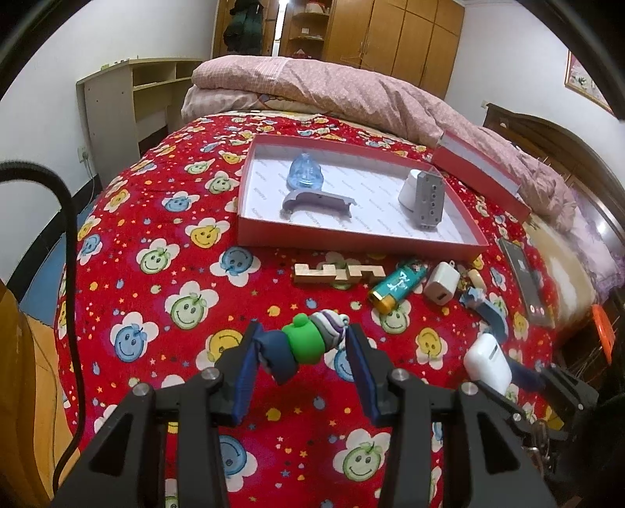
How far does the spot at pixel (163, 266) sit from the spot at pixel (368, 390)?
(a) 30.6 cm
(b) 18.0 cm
(b)

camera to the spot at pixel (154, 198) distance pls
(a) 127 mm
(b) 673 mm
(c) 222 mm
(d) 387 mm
(c)

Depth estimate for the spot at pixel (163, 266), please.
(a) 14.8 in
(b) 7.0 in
(b)

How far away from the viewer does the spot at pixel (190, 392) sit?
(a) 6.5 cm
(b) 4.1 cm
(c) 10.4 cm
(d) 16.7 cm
(a)

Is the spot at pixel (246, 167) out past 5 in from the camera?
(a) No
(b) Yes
(b)

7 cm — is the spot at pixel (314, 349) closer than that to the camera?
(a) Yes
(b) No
(b)

